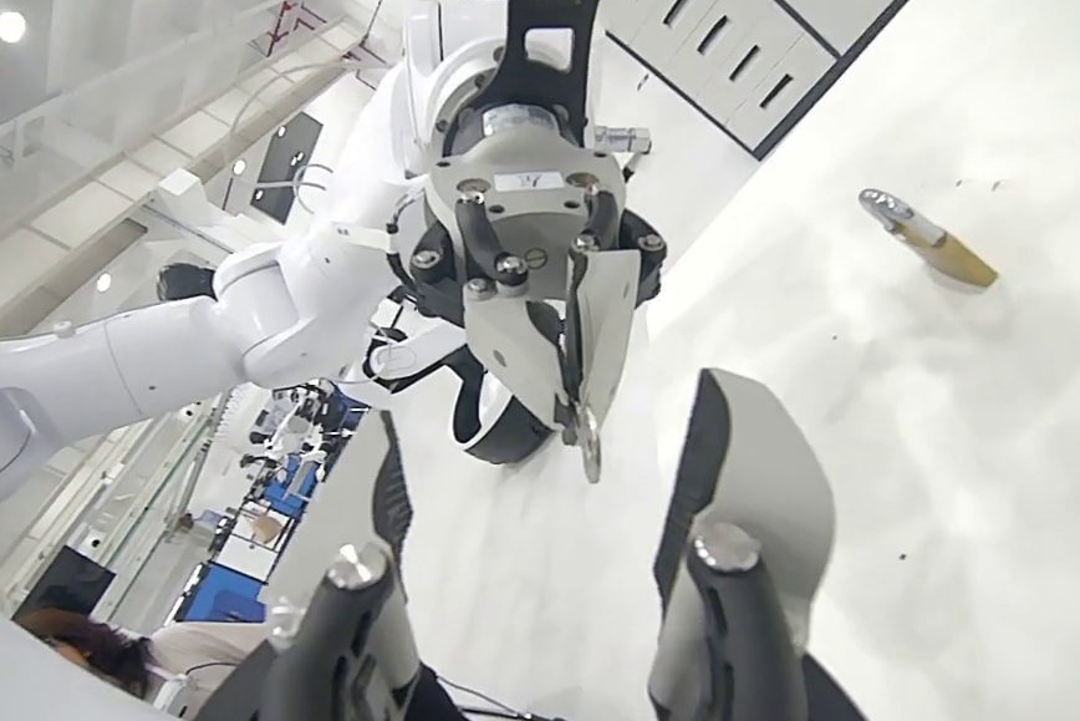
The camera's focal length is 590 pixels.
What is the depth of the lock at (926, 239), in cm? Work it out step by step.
True size: about 6.9 cm
Edge pixels: (863, 189), (987, 288)
Size in pixels = sqrt((987 - 863)^2 + (288 - 189)^2) = 159 px
Distance from the camera = focal length * true size / size in pixels = 590 * 6.9 / 159 = 25.6 cm
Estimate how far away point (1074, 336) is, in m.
0.21
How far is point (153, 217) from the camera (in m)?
5.02
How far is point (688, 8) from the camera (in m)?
1.72
